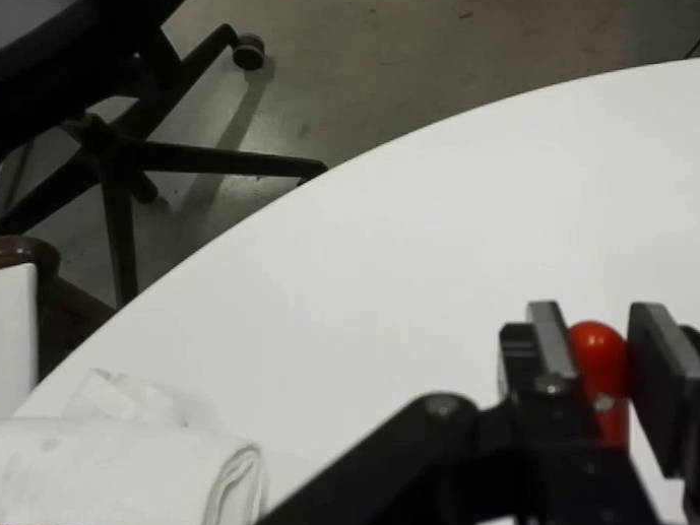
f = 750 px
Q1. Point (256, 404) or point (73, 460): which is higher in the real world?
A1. Point (73, 460).

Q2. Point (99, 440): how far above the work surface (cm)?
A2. Approx. 4.5 cm.

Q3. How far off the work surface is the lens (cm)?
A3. Approx. 32.2 cm.

